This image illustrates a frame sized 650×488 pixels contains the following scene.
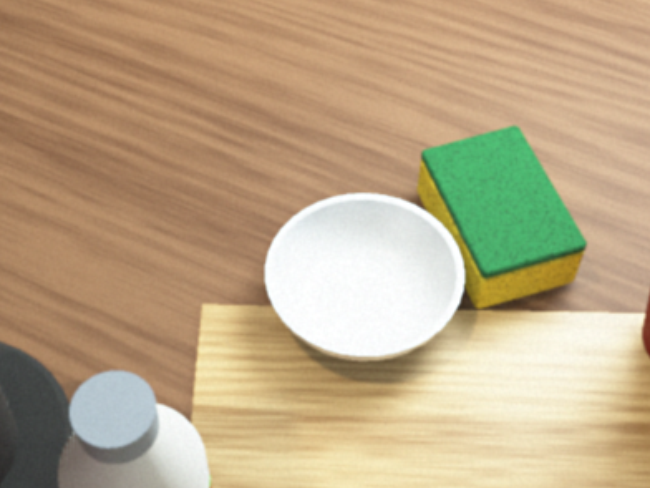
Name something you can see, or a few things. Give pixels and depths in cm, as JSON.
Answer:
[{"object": "bowl", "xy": [363, 276], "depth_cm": 59.1}, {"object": "sponge", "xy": [501, 216], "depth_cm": 57.9}]

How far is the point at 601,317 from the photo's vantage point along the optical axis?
582 mm

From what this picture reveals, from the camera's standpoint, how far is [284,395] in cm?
55.2

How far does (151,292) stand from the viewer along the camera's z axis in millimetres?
590

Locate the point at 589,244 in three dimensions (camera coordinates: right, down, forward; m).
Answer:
(0.141, 0.001, 0.611)

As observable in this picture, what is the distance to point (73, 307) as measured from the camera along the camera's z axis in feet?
1.916

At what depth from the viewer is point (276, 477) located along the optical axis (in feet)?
1.724

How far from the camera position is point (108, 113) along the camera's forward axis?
66.8cm

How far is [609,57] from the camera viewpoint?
2.278 ft

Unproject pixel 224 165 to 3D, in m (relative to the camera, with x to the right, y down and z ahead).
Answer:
(-0.059, -0.046, 0.644)

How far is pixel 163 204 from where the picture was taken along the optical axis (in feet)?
2.054
